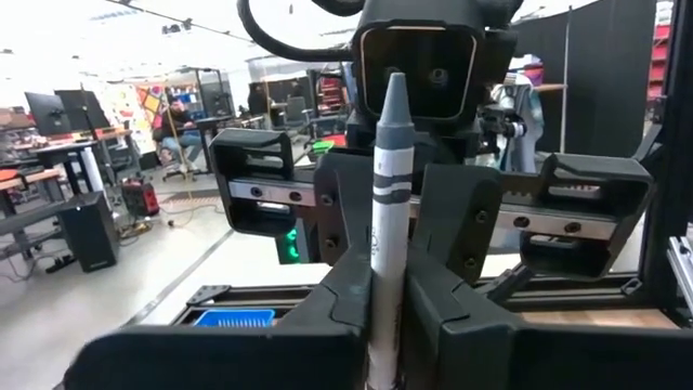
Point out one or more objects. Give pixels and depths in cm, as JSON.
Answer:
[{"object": "grey crayon", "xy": [387, 206], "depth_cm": 7.9}]

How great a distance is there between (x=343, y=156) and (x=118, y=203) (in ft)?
16.22

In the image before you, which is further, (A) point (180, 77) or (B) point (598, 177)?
(A) point (180, 77)

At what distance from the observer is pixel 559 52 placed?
12.573ft

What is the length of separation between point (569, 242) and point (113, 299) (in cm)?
306.6

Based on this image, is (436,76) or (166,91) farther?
(166,91)

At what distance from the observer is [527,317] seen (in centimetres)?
51.3

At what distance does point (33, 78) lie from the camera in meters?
4.16

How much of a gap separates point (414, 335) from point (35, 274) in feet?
13.72

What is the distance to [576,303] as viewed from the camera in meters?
0.51

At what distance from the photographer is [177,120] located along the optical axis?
5.10 metres

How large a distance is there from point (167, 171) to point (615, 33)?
18.937 feet

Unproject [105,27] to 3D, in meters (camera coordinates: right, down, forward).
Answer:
(-3.167, -2.218, 4.515)

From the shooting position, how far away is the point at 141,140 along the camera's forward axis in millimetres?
4830

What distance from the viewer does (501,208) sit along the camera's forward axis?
0.15 metres

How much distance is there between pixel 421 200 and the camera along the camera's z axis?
0.427ft

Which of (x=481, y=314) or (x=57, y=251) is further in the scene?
(x=57, y=251)

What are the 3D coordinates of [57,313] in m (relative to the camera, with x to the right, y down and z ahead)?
(-2.037, 0.810, 2.430)
